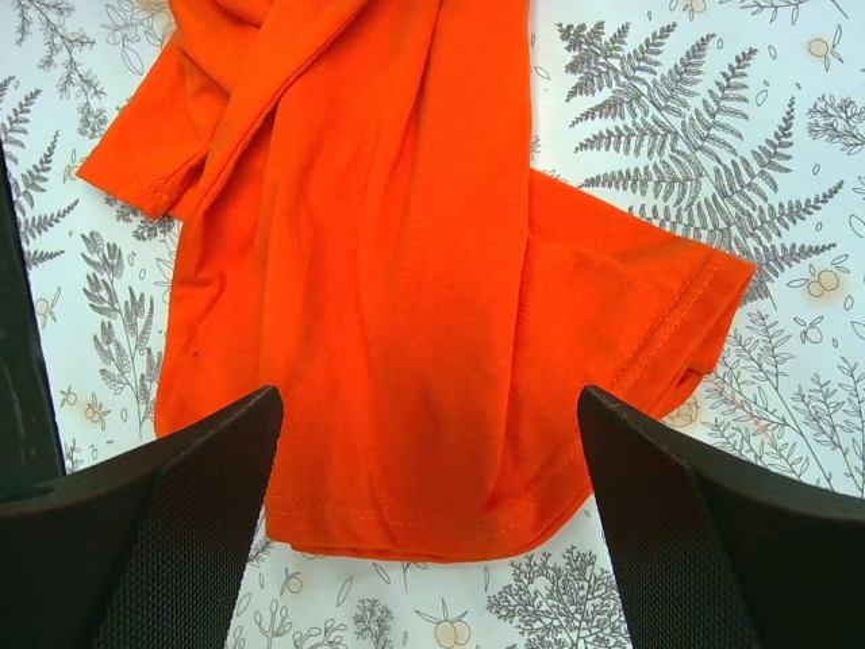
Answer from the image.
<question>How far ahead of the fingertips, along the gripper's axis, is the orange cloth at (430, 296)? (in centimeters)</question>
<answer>roughly 7.2 cm</answer>
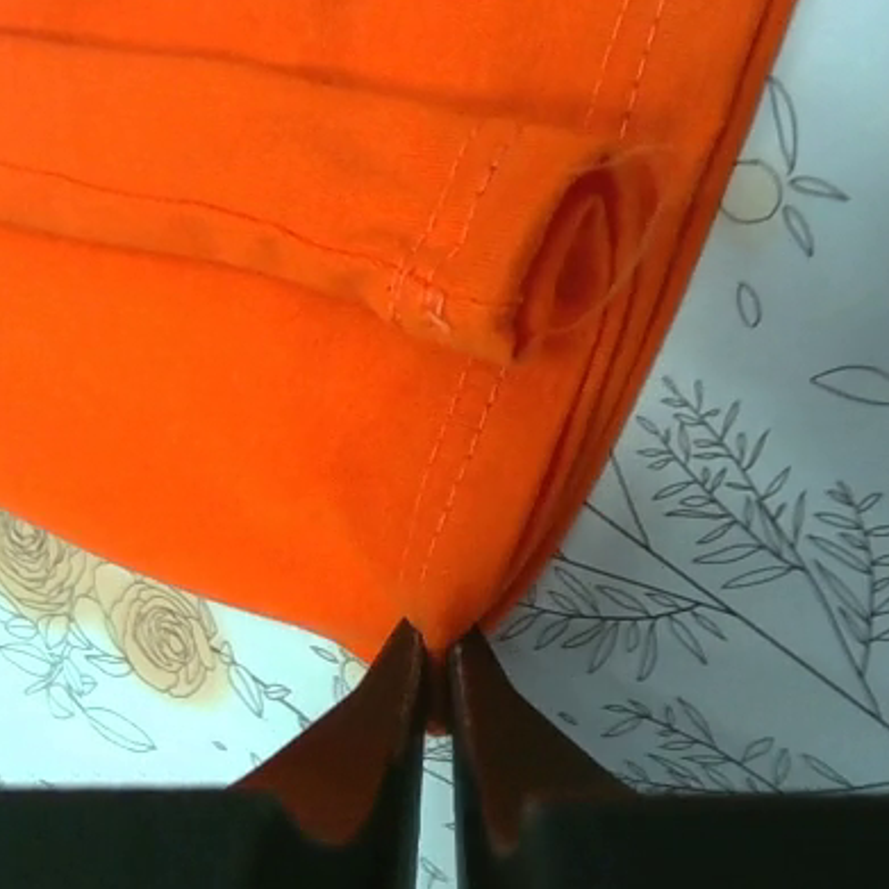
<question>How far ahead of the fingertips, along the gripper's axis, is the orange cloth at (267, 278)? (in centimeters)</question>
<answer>roughly 4.8 cm</answer>
